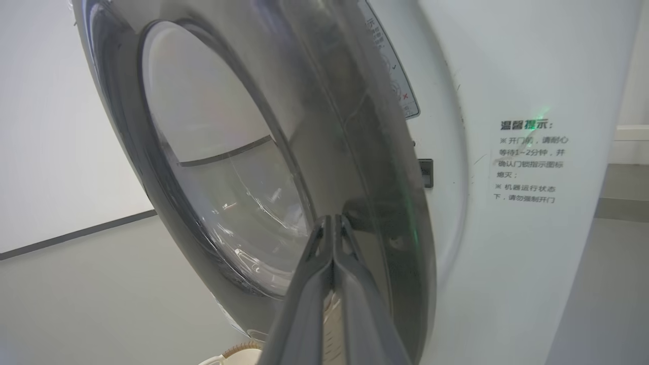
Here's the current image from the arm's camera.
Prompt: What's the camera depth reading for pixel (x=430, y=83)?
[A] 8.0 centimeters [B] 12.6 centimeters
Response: [B]

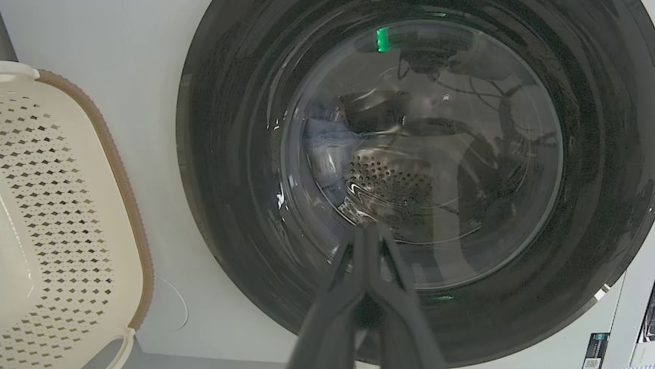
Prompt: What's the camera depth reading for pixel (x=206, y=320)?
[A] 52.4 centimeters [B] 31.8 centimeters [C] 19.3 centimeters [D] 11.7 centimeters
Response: [A]

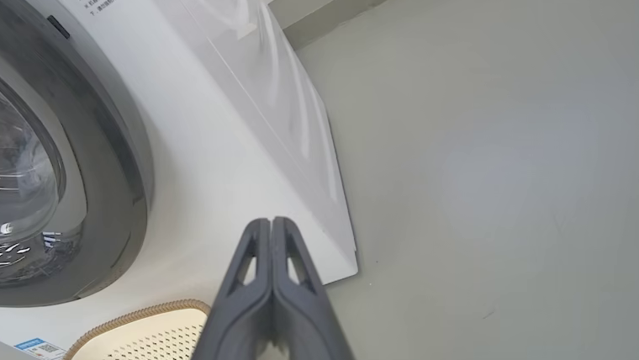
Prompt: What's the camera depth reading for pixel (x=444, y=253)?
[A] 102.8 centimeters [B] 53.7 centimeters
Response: [B]

